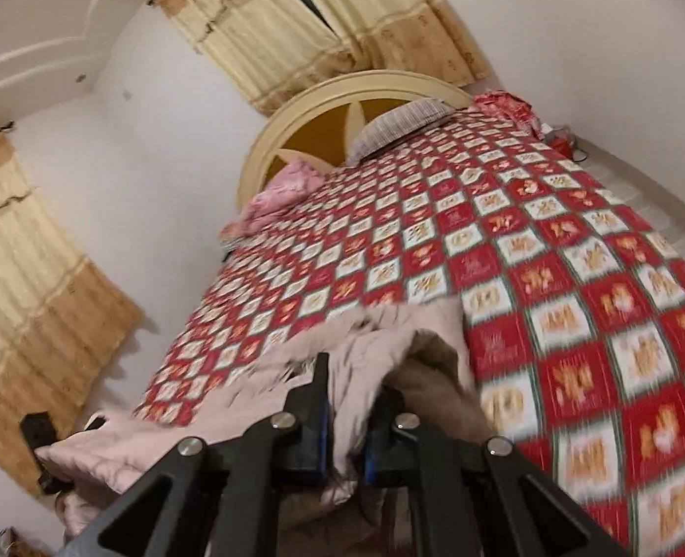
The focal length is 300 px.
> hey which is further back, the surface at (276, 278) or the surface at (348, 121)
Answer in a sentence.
Of the surface at (276, 278) and the surface at (348, 121), the one farther from the camera is the surface at (348, 121).
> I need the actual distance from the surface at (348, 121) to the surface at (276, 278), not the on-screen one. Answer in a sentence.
In the real scene, the surface at (348, 121) and the surface at (276, 278) are separated by 124 centimetres, point to point.
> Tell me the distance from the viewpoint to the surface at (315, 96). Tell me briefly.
The camera depth at the surface at (315, 96) is 163 centimetres.
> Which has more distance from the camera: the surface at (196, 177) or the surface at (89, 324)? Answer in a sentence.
In terms of distance to the camera, between the surface at (89, 324) and the surface at (196, 177) the larger belongs to the surface at (196, 177).
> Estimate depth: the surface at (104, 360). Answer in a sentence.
The range from the camera to the surface at (104, 360) is 138 centimetres.
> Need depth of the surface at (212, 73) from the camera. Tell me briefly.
The surface at (212, 73) sits 164 centimetres from the camera.
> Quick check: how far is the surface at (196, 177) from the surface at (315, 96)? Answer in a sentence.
The Euclidean distance from the surface at (196, 177) to the surface at (315, 96) measures 118 centimetres.
